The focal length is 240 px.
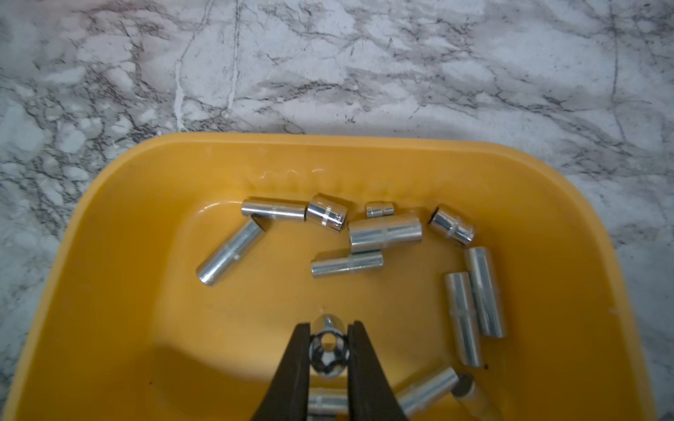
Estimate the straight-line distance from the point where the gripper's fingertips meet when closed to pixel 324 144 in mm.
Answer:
82

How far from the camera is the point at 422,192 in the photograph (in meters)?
0.154

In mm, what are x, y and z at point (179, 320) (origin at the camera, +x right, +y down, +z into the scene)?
(-101, 73, 159)

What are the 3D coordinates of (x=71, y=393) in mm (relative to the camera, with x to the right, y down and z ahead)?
(-118, 81, 108)

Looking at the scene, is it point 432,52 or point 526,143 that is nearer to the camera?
point 526,143

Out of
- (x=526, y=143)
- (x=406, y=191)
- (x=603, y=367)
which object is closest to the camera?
(x=603, y=367)

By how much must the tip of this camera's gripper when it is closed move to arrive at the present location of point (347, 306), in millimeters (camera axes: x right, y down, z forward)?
(11, 13, 63)

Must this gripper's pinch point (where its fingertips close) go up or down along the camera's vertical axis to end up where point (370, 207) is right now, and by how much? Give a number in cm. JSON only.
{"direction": "up", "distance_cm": 4.9}

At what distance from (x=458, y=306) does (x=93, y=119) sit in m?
0.327

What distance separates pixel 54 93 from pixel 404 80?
1.074ft

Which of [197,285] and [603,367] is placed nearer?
[603,367]

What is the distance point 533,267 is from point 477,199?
0.043m

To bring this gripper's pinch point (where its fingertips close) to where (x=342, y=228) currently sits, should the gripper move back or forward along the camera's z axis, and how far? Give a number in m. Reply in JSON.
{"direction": "forward", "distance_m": 0.073}

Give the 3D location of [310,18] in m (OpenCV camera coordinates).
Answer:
(-0.018, -0.171, 0.231)

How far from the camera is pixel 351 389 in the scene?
0.230 feet

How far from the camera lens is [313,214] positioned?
0.529 feet

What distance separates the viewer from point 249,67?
220 millimetres

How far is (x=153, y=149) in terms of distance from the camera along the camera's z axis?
12.4 cm

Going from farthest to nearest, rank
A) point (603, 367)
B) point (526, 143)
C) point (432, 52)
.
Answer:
point (432, 52) → point (526, 143) → point (603, 367)

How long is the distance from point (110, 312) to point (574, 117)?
0.341 m

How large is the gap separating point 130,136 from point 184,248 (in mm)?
117

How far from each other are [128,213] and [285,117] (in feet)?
0.418

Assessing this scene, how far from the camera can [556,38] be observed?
20.8 cm

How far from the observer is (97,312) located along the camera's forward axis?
0.120 metres

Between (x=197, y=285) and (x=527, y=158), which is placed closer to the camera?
(x=527, y=158)

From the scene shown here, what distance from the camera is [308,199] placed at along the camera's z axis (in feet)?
0.556

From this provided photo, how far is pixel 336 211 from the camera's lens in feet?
0.520
